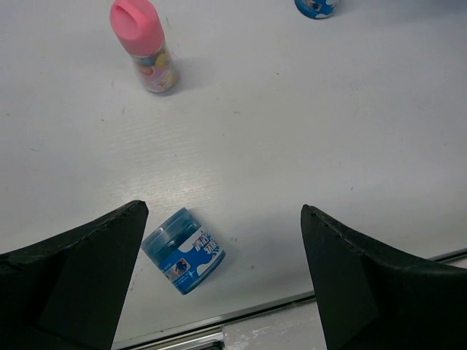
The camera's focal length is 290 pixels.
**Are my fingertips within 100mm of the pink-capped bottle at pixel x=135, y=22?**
no

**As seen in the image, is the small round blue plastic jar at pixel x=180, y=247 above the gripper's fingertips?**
no

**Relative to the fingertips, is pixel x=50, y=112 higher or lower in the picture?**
higher

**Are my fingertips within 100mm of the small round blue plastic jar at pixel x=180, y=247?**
no

